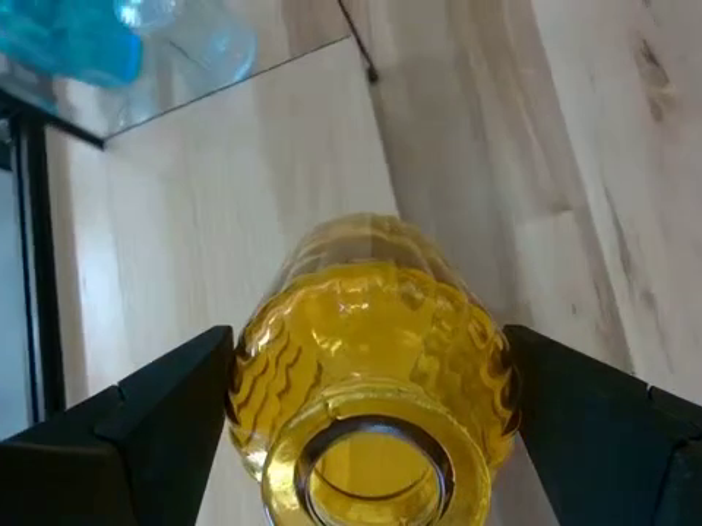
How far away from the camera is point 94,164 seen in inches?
15.72

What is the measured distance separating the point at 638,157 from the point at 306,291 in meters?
0.266

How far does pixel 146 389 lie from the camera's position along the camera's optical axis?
71mm

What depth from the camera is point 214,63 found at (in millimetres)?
336

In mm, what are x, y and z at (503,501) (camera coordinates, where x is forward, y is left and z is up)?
(275, -88, -139)

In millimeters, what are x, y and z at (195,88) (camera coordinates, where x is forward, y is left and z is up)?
(379, 127, 142)

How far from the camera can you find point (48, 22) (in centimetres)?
31.3

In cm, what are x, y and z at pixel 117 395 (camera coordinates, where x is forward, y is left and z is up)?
(6.9, 3.5, -2.0)

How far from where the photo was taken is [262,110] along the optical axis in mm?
303

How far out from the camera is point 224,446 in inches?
11.20

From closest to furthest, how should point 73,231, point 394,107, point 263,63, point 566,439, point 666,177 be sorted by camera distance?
point 566,439, point 666,177, point 394,107, point 263,63, point 73,231

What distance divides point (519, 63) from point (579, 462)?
28.5 centimetres

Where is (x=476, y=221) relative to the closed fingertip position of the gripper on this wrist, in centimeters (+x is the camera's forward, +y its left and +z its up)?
(19.1, -7.3, 4.6)

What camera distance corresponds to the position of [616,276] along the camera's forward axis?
274mm

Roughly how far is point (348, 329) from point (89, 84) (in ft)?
1.315

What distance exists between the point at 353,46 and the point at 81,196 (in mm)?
271

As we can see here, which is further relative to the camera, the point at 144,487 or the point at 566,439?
the point at 566,439

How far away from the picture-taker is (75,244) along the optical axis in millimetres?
395

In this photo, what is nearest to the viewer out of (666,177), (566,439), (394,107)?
(566,439)

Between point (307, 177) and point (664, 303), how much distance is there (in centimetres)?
21.3

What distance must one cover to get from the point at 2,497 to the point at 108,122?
0.428 meters

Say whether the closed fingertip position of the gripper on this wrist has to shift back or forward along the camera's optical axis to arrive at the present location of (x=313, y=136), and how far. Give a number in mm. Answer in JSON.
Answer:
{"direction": "forward", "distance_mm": 180}

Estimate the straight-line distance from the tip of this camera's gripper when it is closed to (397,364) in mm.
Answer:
23

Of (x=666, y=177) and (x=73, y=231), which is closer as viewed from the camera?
(x=666, y=177)

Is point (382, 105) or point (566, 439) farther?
point (382, 105)

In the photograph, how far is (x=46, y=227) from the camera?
15.79 inches

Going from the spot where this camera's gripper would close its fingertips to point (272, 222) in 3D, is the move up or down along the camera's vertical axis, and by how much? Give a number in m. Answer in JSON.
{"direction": "up", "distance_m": 0.045}
